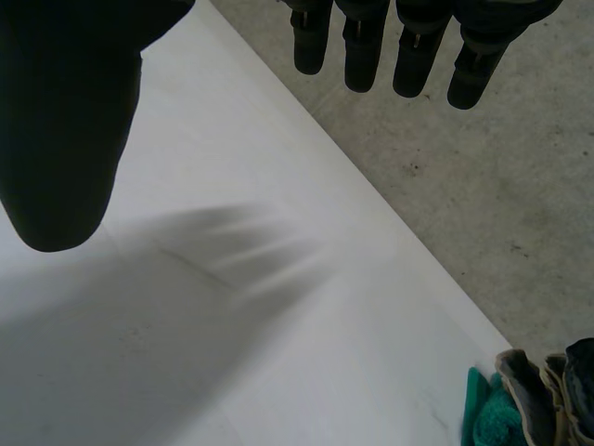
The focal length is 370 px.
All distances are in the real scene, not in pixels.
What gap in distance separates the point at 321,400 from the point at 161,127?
0.219 meters

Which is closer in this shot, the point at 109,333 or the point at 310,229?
the point at 109,333

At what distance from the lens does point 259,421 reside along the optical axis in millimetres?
164

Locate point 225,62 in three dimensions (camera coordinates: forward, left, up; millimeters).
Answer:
(521, 97, 225)

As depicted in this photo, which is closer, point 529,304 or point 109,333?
point 109,333

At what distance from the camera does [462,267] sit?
613 millimetres

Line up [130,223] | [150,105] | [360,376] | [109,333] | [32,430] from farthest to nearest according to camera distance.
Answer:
[150,105] → [360,376] → [130,223] → [109,333] → [32,430]

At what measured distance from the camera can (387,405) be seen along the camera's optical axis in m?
0.238

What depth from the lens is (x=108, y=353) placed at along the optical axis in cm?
13.8

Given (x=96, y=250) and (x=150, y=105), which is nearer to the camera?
(x=96, y=250)

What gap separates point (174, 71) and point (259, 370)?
30.8cm

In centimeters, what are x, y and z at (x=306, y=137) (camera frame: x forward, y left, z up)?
(55.2, -1.9, 12.3)

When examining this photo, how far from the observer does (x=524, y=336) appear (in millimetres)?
582

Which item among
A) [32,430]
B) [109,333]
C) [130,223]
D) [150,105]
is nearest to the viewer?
[32,430]

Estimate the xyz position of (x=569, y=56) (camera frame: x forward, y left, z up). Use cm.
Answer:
(51.7, -39.3, 23.3)

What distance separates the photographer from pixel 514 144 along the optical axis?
0.559 meters

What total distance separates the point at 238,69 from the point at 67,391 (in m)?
0.508

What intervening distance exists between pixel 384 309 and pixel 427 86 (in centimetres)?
43.0

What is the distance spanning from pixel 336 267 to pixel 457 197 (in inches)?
14.75

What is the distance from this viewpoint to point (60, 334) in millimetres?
132

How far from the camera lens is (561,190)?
538mm

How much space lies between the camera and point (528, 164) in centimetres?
55.4

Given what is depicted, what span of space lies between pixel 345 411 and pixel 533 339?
51.7 cm
